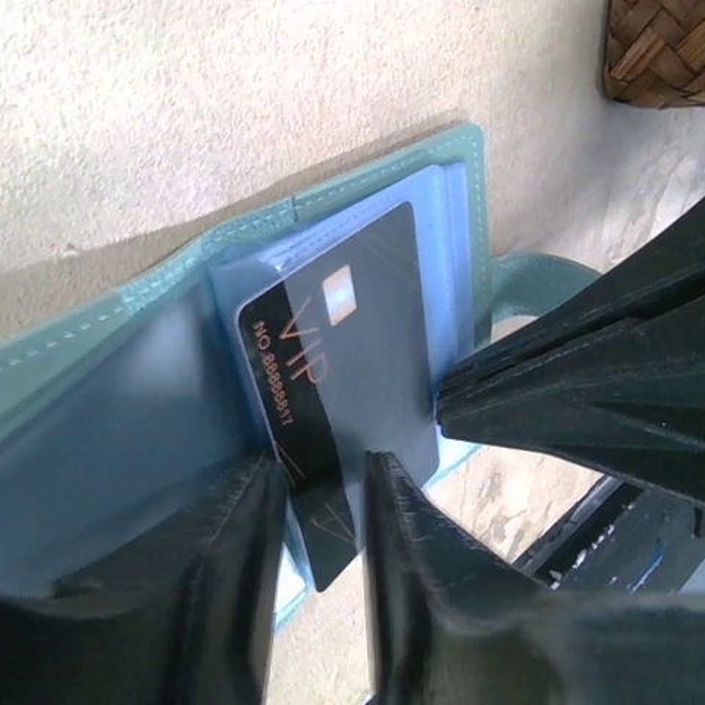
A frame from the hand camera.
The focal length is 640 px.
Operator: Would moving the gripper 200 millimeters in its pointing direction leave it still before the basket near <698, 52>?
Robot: no
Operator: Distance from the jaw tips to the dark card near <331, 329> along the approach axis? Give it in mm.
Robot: about 16 millimeters
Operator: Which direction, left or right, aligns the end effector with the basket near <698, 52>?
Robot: right
